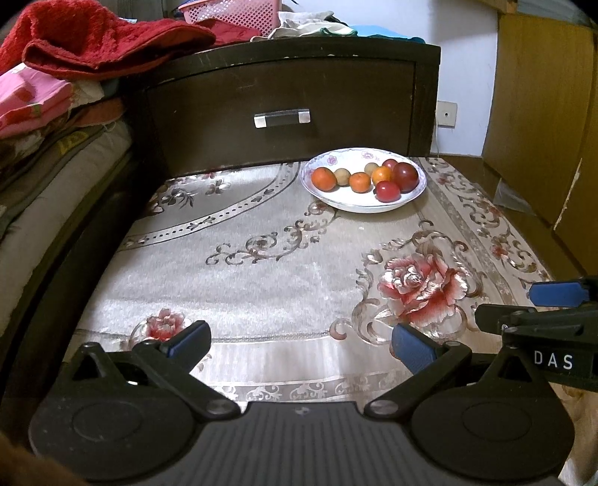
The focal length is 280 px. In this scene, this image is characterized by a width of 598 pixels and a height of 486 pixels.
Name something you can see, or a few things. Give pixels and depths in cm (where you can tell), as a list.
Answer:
- white bowl (329, 199)
- silvery floral cloth (261, 269): 30.4 cm
- dark drawer cabinet (283, 100): 39.6 cm

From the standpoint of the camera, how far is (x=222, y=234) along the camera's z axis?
0.355m

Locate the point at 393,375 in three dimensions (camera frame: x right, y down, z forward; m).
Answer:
(0.075, 0.095, 0.202)

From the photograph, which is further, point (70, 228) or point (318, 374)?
point (70, 228)

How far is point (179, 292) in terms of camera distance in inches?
11.20

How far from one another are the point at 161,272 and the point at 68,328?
0.144m

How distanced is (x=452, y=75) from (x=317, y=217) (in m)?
0.773

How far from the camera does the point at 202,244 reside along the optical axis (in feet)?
1.127

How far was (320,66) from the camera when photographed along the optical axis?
35.6 centimetres

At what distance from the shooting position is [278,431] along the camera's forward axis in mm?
52

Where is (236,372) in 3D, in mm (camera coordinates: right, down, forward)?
(-54, 96, 217)

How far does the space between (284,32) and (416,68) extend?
230 millimetres

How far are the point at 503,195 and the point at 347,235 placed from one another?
2.586ft

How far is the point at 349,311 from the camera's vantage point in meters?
0.254

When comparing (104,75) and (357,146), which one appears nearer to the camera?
(104,75)

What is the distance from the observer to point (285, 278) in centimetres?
29.3

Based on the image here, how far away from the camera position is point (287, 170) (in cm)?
45.5

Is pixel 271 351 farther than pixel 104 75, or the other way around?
pixel 104 75
